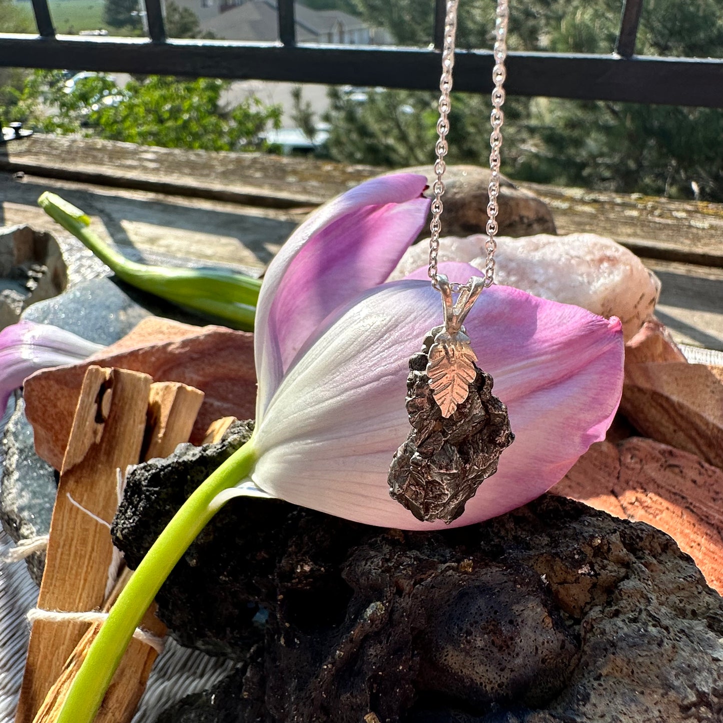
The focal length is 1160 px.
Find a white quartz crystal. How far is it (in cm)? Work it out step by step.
Position in the image: (559, 270)
Edge pixels: (409, 248), (659, 290)
Apparent size = √((659 − 409)² + (290 − 248)²) = 254 px
Actual size ≈ 5.7 cm
Distance = focal length × actual size ÷ apparent size = 1160 × 5.7 ÷ 254 = 26.0 cm
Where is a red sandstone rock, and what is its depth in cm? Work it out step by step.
Position in the image: (162, 363)
Edge pixels: (26, 406), (251, 354)
Apparent size = √((251 − 26)² + (406 − 354)²) = 231 px
Actual size ≈ 5.0 cm
Distance = focal length × actual size ÷ apparent size = 1160 × 5.0 ÷ 231 = 25.1 cm
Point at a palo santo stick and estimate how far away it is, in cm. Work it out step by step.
Position in the image: (170, 417)
Edge pixels: (152, 458), (183, 384)
Apparent size = √((183 − 152)² + (458 − 384)²) = 80 px
Actual size ≈ 1.6 cm
Distance = focal length × actual size ÷ apparent size = 1160 × 1.6 ÷ 80 = 23.2 cm
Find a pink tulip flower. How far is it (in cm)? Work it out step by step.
Position in the image: (372, 350)
Edge pixels: (256, 330), (614, 411)
Apparent size = √((614 − 256)² + (411 − 330)²) = 367 px
Actual size ≈ 5.6 cm
Distance = focal length × actual size ÷ apparent size = 1160 × 5.6 ÷ 367 = 17.7 cm
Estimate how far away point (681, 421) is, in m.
0.244
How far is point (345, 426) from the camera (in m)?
0.173
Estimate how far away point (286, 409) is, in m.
0.177
